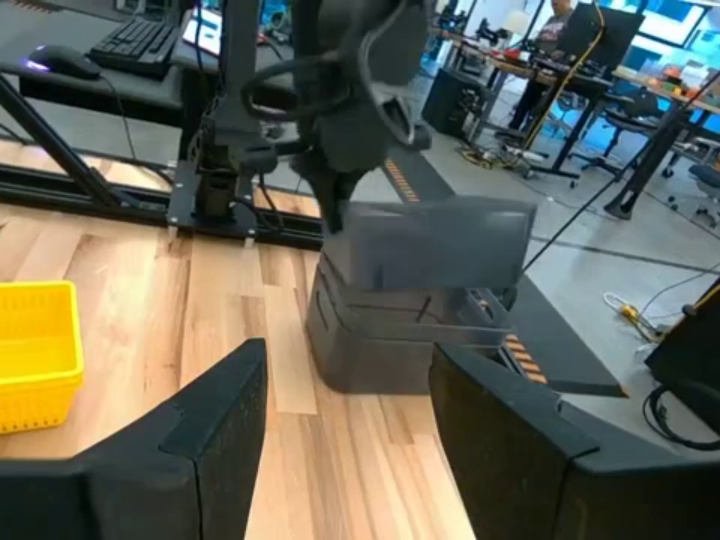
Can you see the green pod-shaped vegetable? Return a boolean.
False
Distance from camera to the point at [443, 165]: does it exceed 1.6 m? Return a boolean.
True
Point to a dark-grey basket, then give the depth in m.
[434, 237], 0.45 m
